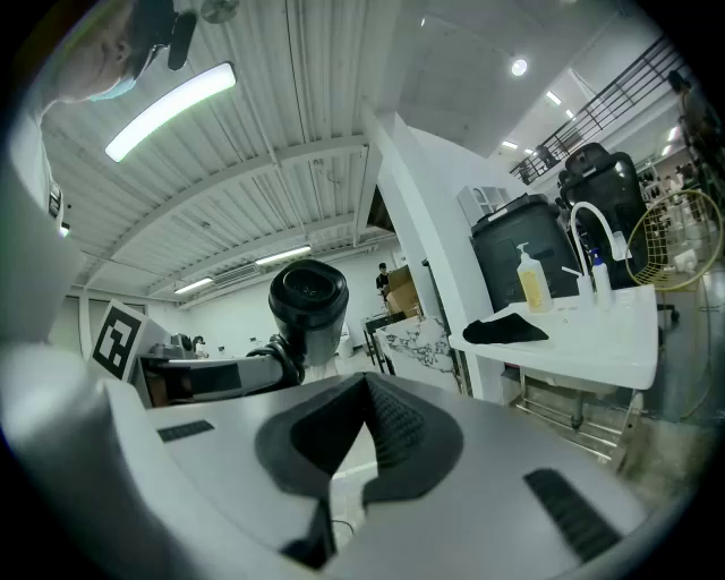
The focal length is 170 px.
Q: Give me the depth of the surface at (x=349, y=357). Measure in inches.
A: 161.3 in
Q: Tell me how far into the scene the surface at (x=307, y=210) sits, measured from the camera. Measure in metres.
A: 2.748 m
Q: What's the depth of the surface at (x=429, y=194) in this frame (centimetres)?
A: 105.0 cm
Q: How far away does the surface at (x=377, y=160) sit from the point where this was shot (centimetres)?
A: 181.3 cm
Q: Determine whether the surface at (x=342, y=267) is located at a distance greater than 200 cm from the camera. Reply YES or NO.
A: YES
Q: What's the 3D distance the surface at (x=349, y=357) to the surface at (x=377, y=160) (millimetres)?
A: 4056 mm
